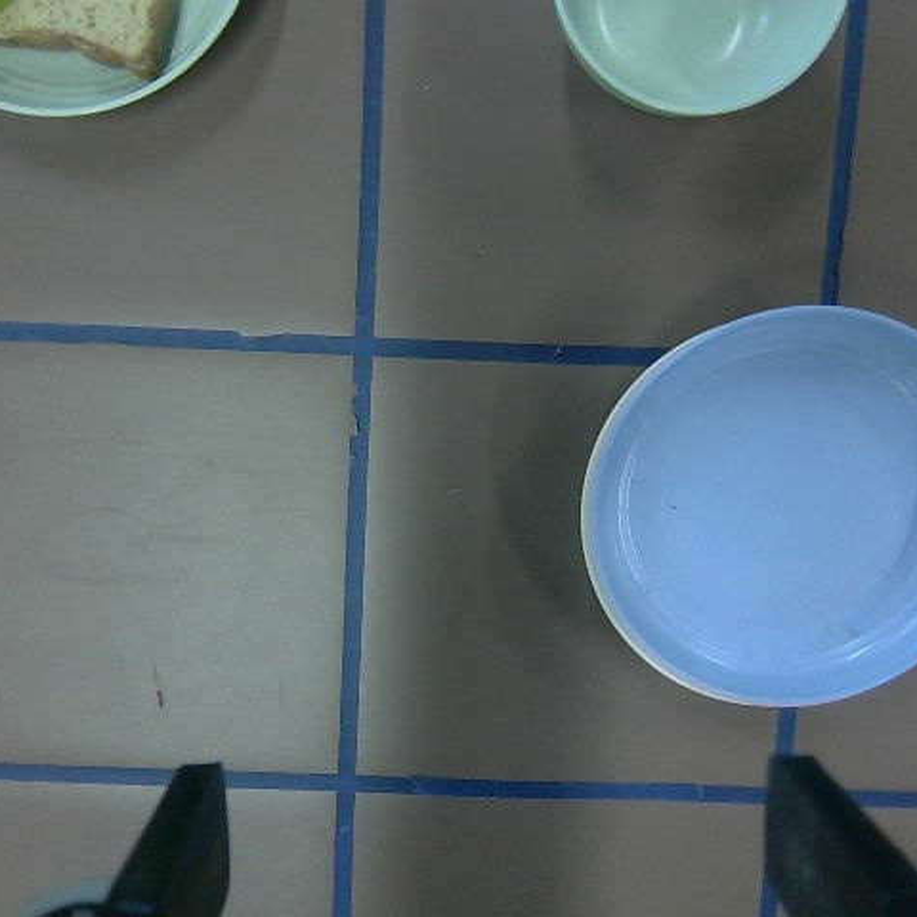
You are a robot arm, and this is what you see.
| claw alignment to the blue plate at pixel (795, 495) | 7.4 inches right, 0.2 inches up |
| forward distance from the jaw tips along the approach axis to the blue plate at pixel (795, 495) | 12.5 inches |
